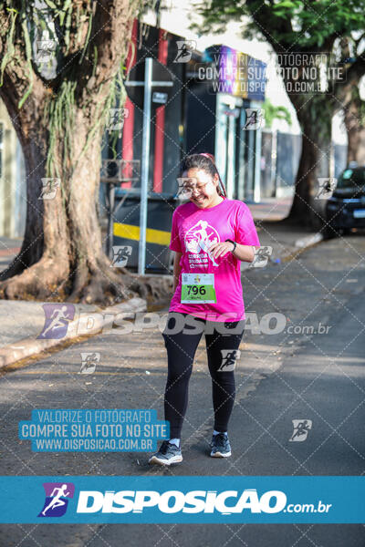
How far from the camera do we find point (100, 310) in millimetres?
10836

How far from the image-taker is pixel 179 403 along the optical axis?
17.8 ft

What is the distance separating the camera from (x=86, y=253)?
11719 millimetres

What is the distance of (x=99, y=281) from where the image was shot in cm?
1158

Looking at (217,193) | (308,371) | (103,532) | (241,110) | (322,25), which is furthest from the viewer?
(241,110)

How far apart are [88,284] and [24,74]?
2677 millimetres

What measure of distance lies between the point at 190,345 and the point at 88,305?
228 inches

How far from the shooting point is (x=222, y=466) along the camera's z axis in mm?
5441

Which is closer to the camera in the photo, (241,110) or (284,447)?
(284,447)

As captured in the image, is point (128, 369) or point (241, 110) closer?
point (128, 369)

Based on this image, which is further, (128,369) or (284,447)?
(128,369)

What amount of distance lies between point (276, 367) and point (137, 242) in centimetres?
596

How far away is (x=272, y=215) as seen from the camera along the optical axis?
92.1 feet

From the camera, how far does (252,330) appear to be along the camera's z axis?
10.2 metres

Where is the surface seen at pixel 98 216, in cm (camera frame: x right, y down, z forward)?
(-111, -75, 1208)

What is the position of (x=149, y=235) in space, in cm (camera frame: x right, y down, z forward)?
(-50, -57, 1386)

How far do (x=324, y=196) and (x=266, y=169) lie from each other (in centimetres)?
1823

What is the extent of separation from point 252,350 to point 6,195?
37.9 ft

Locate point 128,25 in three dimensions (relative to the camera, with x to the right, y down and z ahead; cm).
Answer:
(-67, -307, 1141)

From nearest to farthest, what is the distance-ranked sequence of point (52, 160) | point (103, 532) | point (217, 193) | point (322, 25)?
point (103, 532) < point (217, 193) < point (52, 160) < point (322, 25)

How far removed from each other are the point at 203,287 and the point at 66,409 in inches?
74.0

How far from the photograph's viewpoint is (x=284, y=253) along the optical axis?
1792 cm

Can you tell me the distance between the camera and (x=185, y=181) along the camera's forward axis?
5383mm
